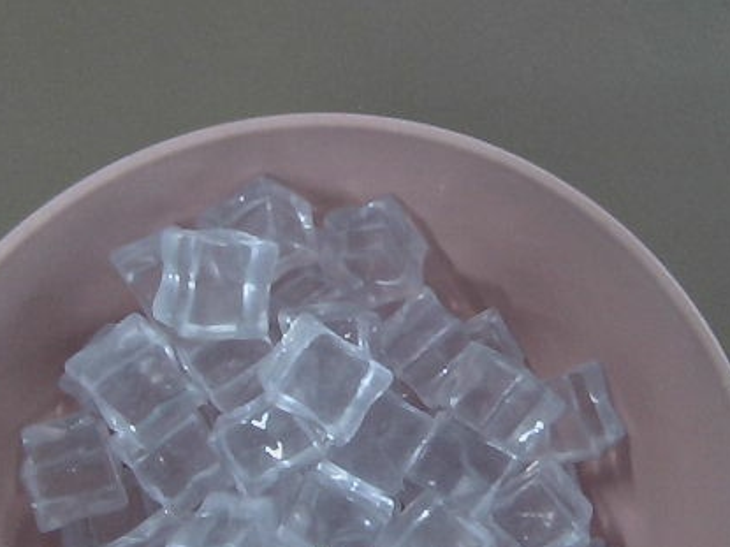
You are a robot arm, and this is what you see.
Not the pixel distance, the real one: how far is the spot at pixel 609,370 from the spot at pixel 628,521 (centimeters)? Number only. 4.4
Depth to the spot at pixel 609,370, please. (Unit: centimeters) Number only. 22.1
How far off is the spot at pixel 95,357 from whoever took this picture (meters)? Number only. 0.200
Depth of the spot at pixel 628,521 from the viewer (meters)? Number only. 0.223
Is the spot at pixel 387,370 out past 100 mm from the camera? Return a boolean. True
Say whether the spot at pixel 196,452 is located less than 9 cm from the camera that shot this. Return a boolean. False
